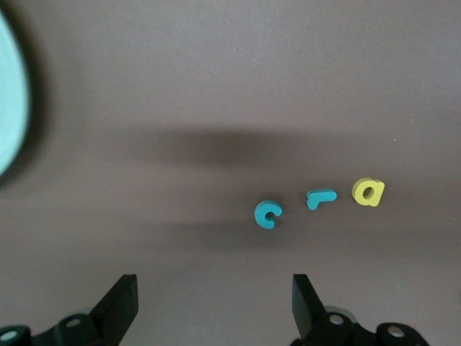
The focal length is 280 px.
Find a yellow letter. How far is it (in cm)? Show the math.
Location: (372, 200)
Opposite edges: (352, 189), (381, 194)
Size in pixels = sqrt((381 - 352)**2 + (194 - 189)**2) = 29 px
True size ~ 2.8 cm
Depth = focal length * true size / size in pixels = 280 * 2.8 / 29 = 27.0 cm
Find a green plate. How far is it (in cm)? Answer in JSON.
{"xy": [13, 75], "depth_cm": 19.9}
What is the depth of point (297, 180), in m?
0.25
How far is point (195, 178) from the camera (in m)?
0.25
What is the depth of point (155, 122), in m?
0.23
